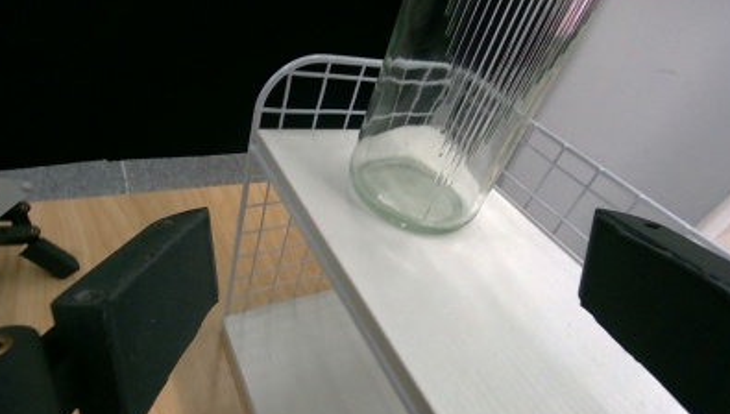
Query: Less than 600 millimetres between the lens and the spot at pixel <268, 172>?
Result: Yes
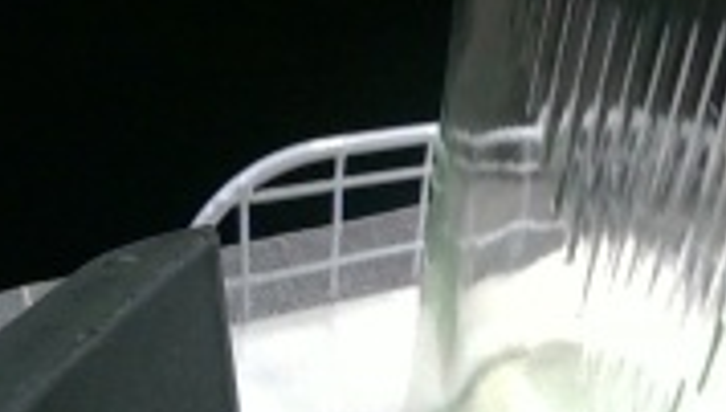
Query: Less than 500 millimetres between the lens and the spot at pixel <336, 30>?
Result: No
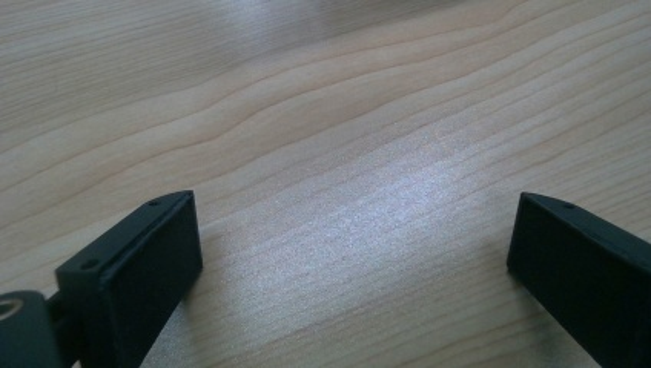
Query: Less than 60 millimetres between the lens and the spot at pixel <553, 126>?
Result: No
